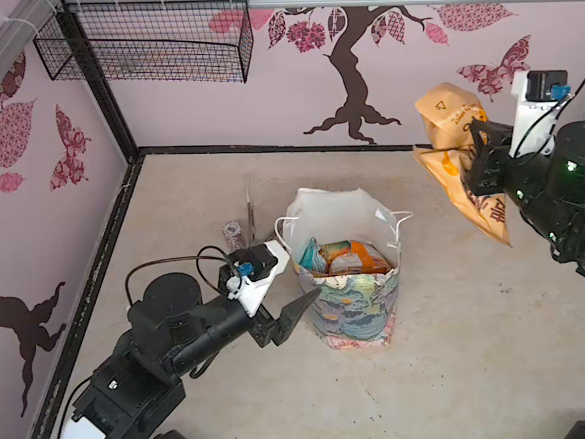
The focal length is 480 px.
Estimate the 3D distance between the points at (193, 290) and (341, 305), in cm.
31.7
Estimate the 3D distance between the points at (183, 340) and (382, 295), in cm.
34.5
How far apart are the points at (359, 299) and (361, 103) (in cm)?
59.3
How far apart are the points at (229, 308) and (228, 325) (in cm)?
2.0
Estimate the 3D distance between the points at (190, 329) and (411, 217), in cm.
34.8
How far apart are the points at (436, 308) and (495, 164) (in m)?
0.515
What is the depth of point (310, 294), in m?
0.622
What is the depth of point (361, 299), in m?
0.751
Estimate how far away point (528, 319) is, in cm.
94.6
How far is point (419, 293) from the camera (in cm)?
98.0
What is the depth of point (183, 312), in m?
0.476
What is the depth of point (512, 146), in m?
0.506
